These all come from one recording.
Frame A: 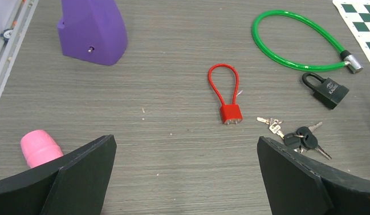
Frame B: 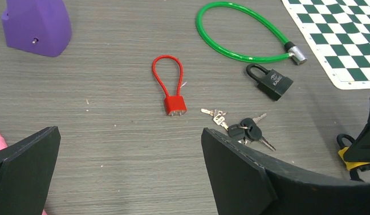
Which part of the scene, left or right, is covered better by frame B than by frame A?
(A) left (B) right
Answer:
(B) right
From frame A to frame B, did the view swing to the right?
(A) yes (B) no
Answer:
(A) yes
